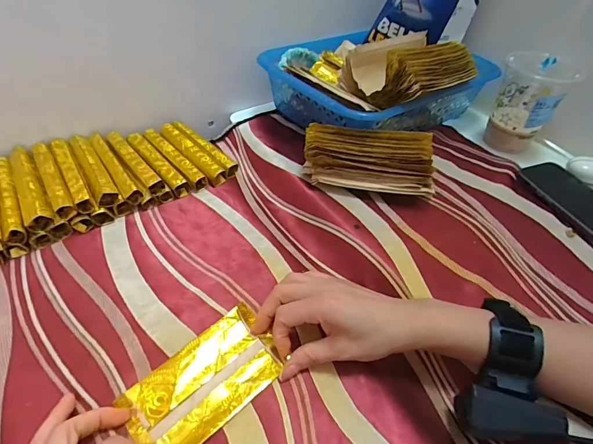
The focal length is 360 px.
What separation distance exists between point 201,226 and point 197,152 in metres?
0.12

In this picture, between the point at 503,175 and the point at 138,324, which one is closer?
the point at 138,324

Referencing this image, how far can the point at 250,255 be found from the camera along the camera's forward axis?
394 mm

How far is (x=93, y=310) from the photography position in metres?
0.34

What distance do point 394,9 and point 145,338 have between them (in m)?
0.55

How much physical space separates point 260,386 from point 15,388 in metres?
0.20

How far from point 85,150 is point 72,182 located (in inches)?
2.51

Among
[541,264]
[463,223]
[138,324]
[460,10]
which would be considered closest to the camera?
[138,324]

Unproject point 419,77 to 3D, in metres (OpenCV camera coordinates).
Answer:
(0.144, -0.168, 0.422)

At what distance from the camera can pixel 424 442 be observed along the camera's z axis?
27.7 cm

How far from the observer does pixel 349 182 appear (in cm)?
45.3

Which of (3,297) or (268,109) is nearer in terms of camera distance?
(3,297)

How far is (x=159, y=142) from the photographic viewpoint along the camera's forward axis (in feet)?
1.63

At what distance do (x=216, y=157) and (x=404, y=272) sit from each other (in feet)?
0.92

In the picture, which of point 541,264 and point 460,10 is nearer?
point 541,264

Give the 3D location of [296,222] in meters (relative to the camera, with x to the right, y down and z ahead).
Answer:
(0.000, 0.000, 0.443)

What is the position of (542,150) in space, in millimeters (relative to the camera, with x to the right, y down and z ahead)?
(371, -108, 546)

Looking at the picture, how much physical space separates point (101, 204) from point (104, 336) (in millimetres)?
155

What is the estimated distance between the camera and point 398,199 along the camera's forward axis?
45.1 cm

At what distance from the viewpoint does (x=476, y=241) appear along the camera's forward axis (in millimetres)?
415

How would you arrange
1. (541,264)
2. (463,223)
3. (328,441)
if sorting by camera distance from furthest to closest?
(463,223), (541,264), (328,441)

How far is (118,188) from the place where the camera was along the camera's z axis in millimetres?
413

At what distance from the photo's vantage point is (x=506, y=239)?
0.42m
